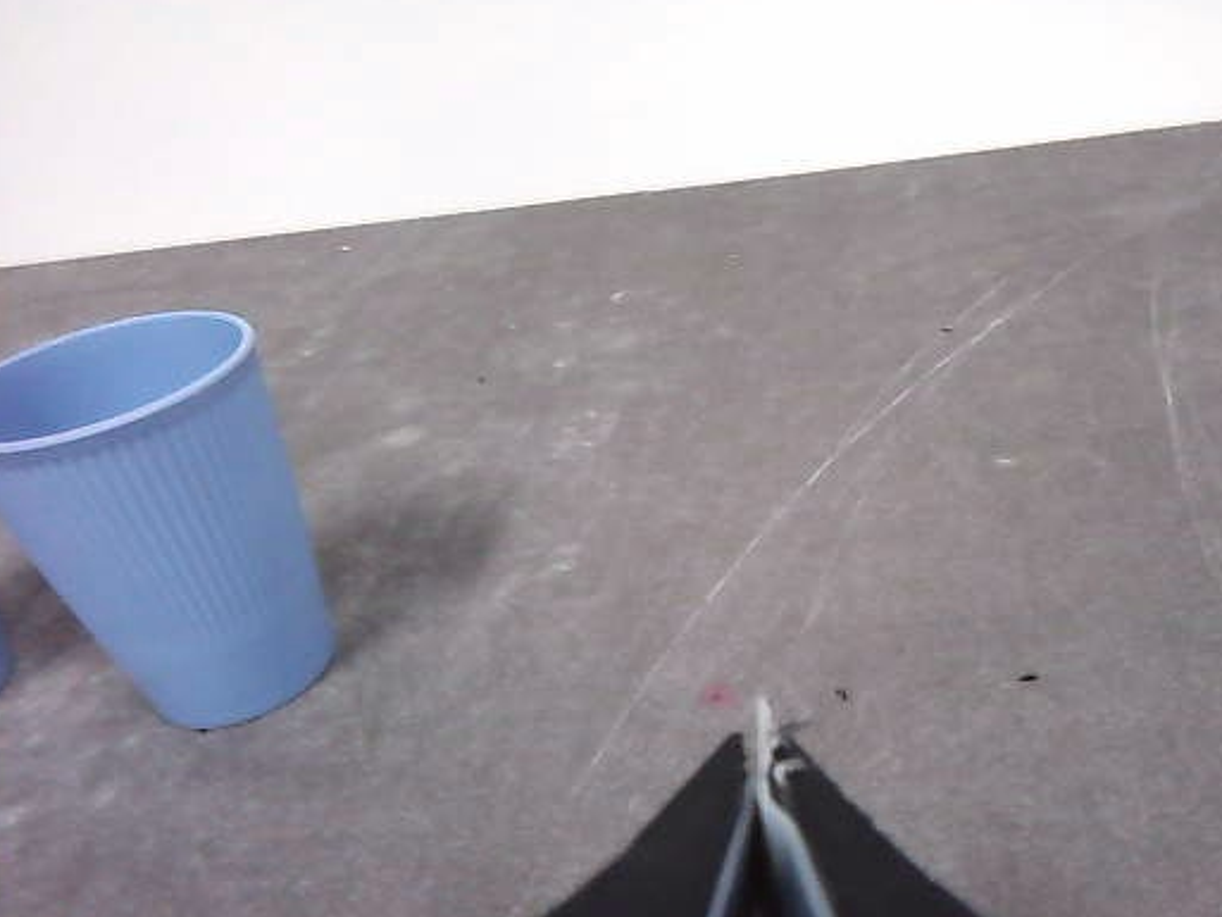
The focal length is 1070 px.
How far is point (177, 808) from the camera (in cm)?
29.9
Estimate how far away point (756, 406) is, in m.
0.454
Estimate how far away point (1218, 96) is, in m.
0.687
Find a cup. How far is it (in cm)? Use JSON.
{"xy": [160, 525], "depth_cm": 28.0}
